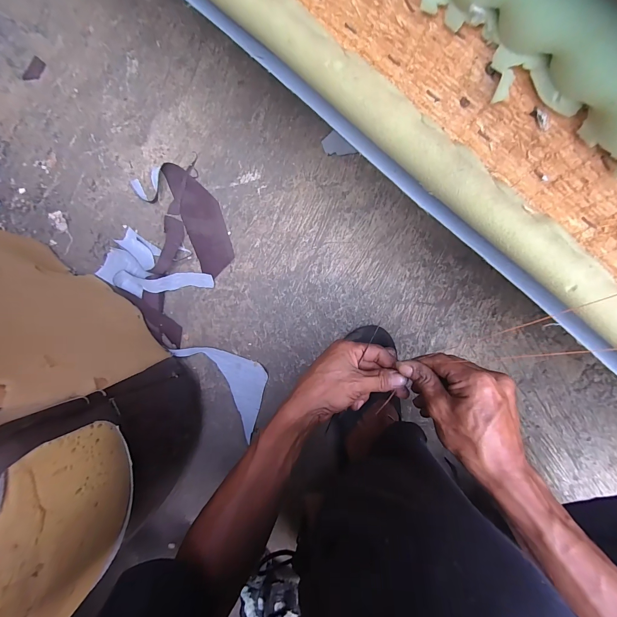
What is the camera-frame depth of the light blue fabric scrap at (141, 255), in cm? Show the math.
Edge pixels: (124, 234), (213, 287)
Actual size across the view ≈ 19.0 cm
Size in the image = √((213 - 124)² + (287 - 234)²) = 104 px
Focal length ≈ 300 px
Depth = focal length × actual size / size in the image = 300 × 19.0 / 104 = 54.8 cm
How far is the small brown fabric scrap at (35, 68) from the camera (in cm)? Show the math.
Edge pixels: (38, 56), (23, 80)
Actual size across the view ≈ 5.3 cm
Size in the image = √((38 - 23)² + (80 - 56)²) = 28 px
Depth = focal length × actual size / size in the image = 300 × 5.3 / 28 = 56.8 cm
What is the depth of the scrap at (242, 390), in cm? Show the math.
Edge pixels: (171, 349), (249, 443)
Actual size across the view ≈ 22.3 cm
Size in the image = √((249 - 171)² + (443 - 349)²) = 122 px
Depth = focal length × actual size / size in the image = 300 × 22.3 / 122 = 54.8 cm
